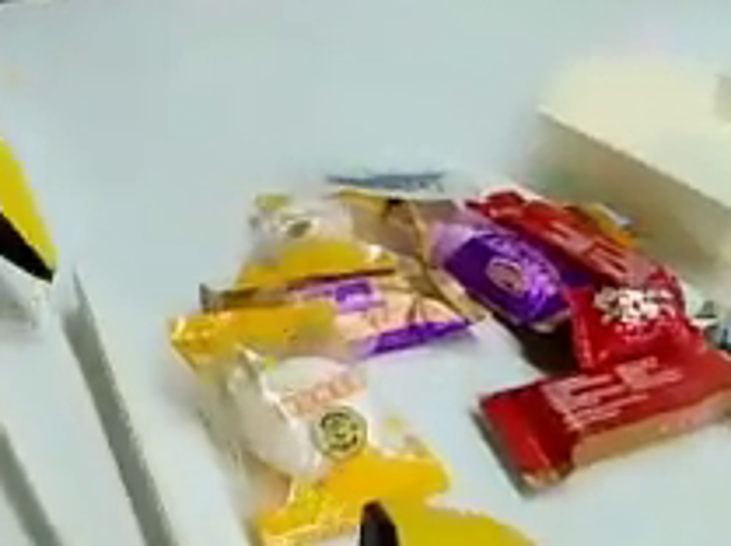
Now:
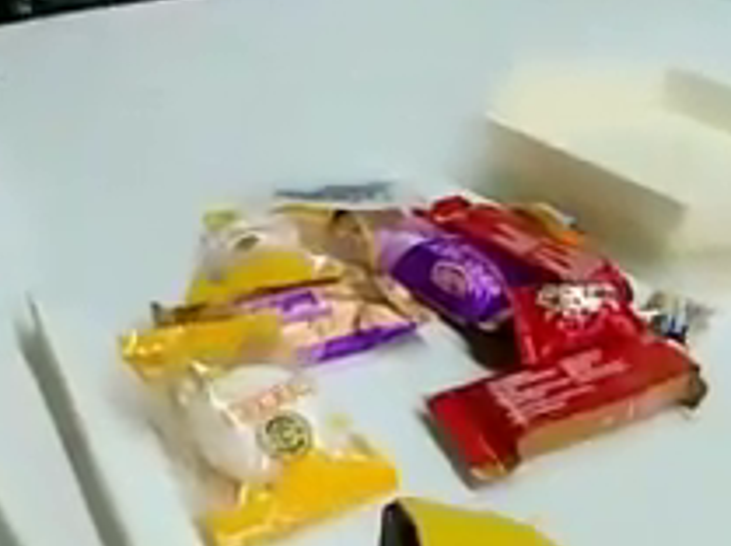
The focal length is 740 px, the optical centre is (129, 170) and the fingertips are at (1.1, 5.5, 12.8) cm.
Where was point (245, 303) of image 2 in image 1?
[297, 291]
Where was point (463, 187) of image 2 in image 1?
[516, 182]
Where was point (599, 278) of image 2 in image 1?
[655, 283]
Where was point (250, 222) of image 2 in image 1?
[302, 206]
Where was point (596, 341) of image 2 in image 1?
[652, 348]
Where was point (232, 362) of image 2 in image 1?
[284, 352]
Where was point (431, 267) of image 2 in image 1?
[487, 263]
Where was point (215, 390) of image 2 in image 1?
[267, 380]
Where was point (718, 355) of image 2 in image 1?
out of view
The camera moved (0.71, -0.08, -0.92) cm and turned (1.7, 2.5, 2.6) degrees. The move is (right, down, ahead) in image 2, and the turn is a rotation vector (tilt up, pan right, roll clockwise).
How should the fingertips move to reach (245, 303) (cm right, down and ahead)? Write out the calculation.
Same point in image 1: (297, 291)
Lens distortion: too large to triangulate
Estimated depth ~ 22.8 cm
Right of the camera = (x - centre x) * depth / focal length = (245 - 129) * 22.8 / 740 = 3.6 cm
Down from the camera = (y - centre y) * depth / focal length = (303 - 170) * 22.8 / 740 = 4.1 cm
Offset = (right, down, depth) - fingertips = (3.6, 4.1, 22.8) - (1.1, 5.5, 12.8) = (2.5, -1.4, 10.0) cm
Between the fingers? no
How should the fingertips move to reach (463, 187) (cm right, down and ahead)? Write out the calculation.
Same point in image 1: (516, 182)
Lens distortion: too large to triangulate
Estimated depth ~ 32.4 cm
Right of the camera ~ 15.8 cm
Down from the camera ~ 0.8 cm
Offset = (right, down, depth) - fingertips = (15.8, 0.8, 32.4) - (1.1, 5.5, 12.8) = (14.7, -4.7, 19.6) cm
Between the fingers? no
